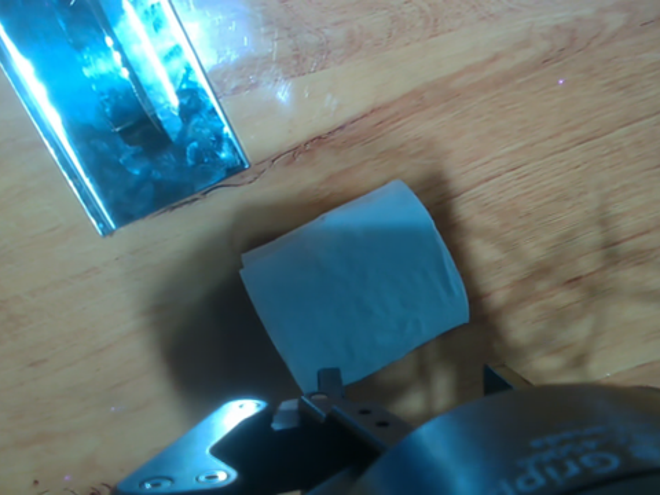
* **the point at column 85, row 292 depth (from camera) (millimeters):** 397
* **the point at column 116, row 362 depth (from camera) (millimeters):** 410
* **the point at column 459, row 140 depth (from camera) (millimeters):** 421
